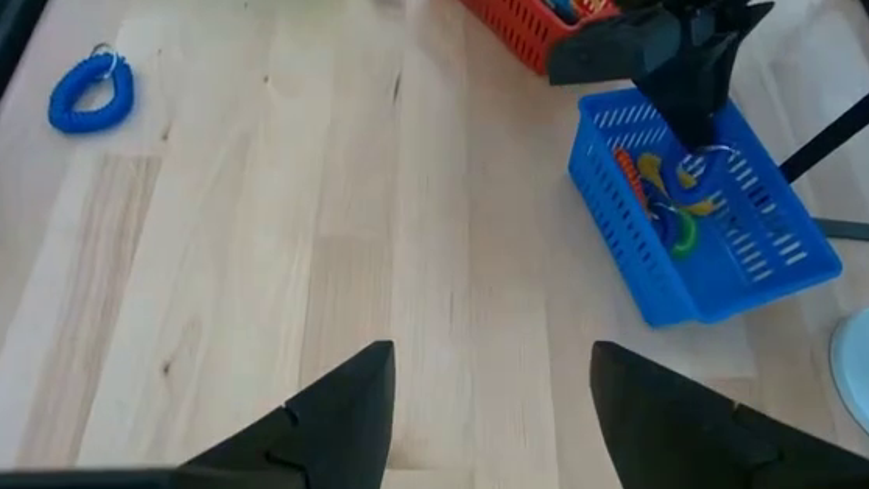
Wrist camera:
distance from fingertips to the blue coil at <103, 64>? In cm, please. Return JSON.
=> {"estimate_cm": 33.4}
